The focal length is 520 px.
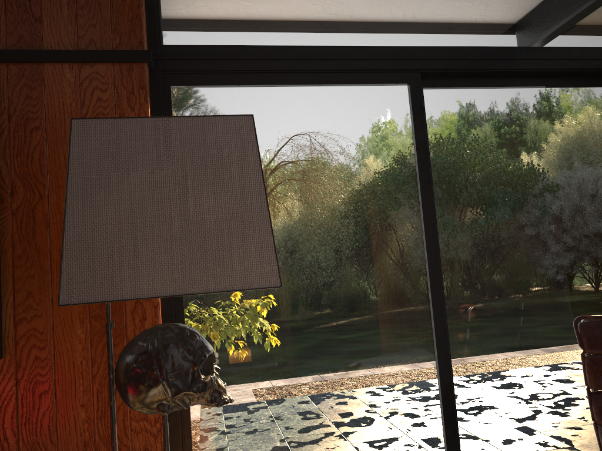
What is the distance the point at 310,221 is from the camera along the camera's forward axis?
206cm

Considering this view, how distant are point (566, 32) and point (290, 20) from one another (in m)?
1.28

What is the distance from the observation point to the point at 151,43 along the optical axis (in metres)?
2.00

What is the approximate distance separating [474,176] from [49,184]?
5.56 feet

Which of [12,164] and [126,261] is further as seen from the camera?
[12,164]

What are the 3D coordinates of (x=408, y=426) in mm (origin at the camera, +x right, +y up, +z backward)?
(421, -788, -2047)

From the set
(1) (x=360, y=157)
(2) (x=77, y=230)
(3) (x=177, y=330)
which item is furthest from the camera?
(1) (x=360, y=157)

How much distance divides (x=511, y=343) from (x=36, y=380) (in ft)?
6.04

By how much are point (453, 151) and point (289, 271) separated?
0.90 metres

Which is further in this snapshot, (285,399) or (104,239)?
(285,399)

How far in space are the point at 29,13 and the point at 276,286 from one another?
167 cm

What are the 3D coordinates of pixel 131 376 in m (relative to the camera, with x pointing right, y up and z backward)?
(-0.27, -0.24, -0.83)

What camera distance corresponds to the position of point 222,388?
881 mm

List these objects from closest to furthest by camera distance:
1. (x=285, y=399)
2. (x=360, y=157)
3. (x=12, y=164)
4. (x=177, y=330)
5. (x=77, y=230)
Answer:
1. (x=77, y=230)
2. (x=177, y=330)
3. (x=12, y=164)
4. (x=285, y=399)
5. (x=360, y=157)

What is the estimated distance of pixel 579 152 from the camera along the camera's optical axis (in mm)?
2374

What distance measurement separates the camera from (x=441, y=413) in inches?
81.8

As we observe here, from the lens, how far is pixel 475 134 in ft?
7.50

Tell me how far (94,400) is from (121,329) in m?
0.25

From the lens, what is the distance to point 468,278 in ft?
7.25

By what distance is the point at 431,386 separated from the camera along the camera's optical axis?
2.08m

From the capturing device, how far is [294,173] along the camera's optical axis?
6.79 ft

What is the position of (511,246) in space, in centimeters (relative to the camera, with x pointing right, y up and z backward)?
(91, -9, -226)

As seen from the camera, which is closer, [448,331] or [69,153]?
[69,153]
